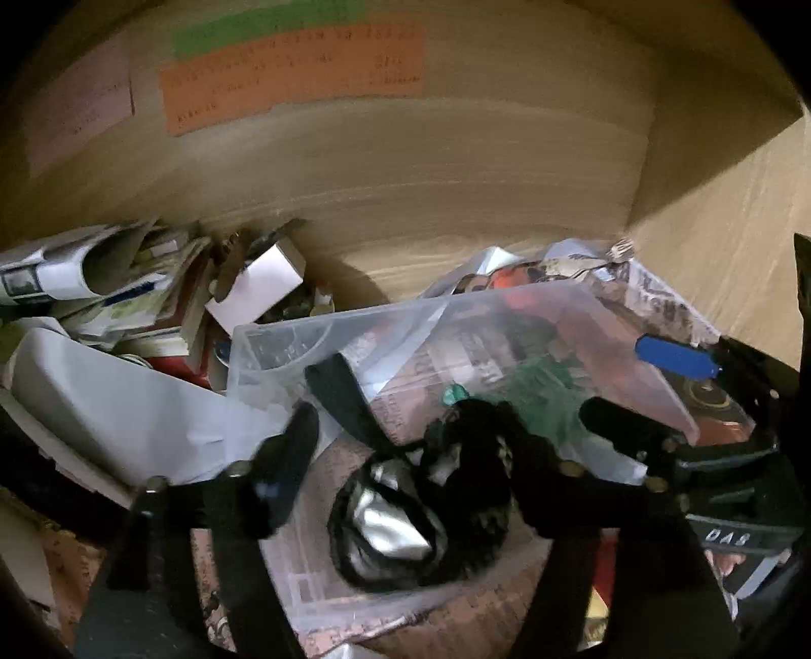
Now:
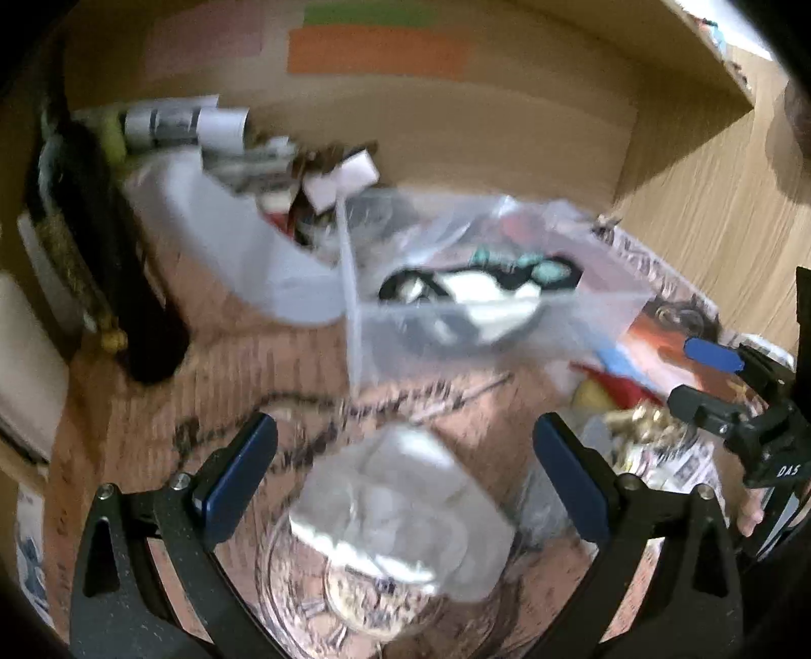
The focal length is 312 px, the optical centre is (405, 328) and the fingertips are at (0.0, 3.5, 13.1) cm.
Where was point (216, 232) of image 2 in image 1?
[109, 410]
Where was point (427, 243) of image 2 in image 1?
[388, 351]
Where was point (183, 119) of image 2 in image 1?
[27, 279]
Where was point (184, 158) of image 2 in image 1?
[47, 324]
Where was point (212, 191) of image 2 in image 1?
[88, 359]
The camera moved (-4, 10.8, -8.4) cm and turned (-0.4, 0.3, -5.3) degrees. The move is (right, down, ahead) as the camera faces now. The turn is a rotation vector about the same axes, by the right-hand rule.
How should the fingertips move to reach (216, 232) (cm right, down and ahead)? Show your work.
In image 1: (109, 410)
Lens distortion: too large to triangulate
Depth ≈ 20.6 cm
Right of the camera ≈ -15.0 cm
Down from the camera ≈ -7.6 cm
From the fingertips = (right, down, depth) − fingertips = (-15.0, -7.6, 20.6) − (0.0, 3.5, 13.1) = (-15.0, -11.1, 7.5) cm
Between the fingers? no
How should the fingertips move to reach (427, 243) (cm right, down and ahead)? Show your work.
In image 1: (388, 351)
Lens distortion: small
Corrected for the turn = (388, 351) rotated by (0.4, -0.3, 5.3) degrees = (384, 347)
Disparity in y = 347 − 243 = 104 px
Pixels from centre = 347 − 328 = 19 px
Depth = (focal length × move down − pixels from centre × move ahead) / disparity = (312 × 10.8 − 19 × (-8.4)) / 104 = (3369.6 − (-159.6)) / 104 = 3529.2 / 104 = 33.9 cm
Right of the camera ≈ 2.4 cm
Down from the camera ≈ -9.5 cm
From the fingertips = (right, down, depth) − fingertips = (2.4, -9.5, 33.9) − (0.0, 3.5, 13.1) = (2.4, -13.0, 20.8) cm
Between the fingers? no
